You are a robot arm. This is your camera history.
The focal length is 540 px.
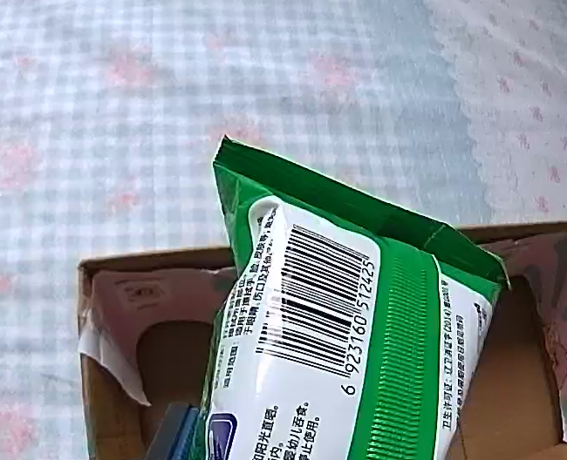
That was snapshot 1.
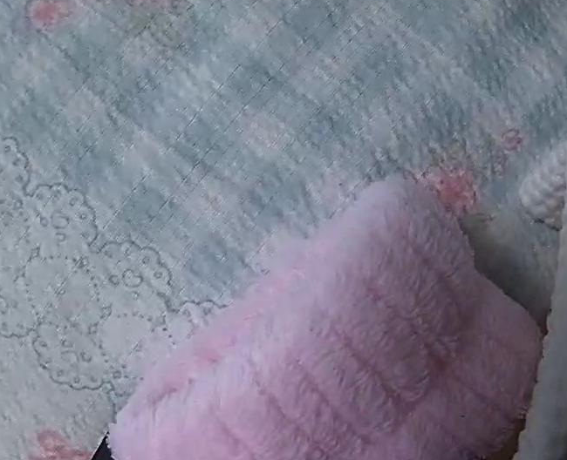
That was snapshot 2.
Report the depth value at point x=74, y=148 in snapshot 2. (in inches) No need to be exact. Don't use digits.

four inches

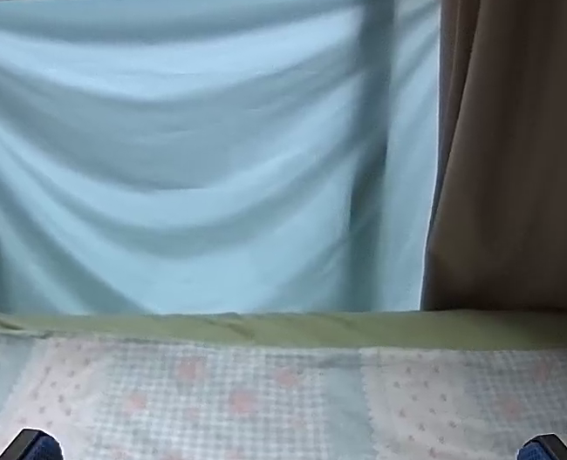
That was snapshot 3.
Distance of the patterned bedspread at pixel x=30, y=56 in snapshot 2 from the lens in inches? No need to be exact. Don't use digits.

four inches

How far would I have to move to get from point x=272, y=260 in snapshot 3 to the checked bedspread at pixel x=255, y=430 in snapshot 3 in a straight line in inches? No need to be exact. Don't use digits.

twenty-one inches

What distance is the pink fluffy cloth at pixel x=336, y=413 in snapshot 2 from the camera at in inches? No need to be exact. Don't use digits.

three inches

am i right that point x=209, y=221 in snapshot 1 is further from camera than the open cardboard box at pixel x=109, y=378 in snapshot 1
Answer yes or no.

yes

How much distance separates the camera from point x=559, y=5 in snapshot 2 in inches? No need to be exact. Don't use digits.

five inches

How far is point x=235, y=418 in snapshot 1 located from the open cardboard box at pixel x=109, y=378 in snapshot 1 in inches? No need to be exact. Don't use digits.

eight inches

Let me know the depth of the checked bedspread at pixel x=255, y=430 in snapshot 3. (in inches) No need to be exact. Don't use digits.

thirty inches

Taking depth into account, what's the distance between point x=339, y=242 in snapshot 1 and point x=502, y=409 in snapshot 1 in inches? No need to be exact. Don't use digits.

twelve inches

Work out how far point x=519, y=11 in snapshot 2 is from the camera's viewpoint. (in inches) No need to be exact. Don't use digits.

four inches

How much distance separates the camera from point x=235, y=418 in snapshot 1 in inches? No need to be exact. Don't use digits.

three inches

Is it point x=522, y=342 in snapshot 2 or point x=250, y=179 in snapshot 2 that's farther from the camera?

point x=250, y=179 in snapshot 2

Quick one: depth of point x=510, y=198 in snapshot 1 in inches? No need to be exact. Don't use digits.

seventeen inches

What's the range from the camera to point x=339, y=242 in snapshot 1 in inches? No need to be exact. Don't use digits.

four inches

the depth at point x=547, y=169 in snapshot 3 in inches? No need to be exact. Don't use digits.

thirty-five inches

